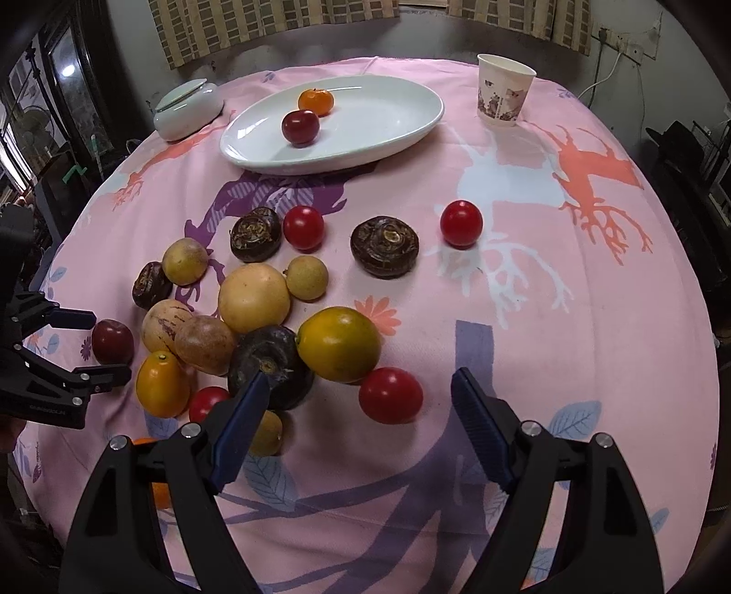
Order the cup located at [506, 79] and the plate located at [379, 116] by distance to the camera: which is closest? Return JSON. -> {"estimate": "cup"}
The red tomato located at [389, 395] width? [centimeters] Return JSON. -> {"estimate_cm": 3.1}
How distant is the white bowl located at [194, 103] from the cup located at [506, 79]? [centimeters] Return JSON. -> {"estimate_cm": 46.5}
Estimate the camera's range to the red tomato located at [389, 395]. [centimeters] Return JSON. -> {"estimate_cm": 12.6}
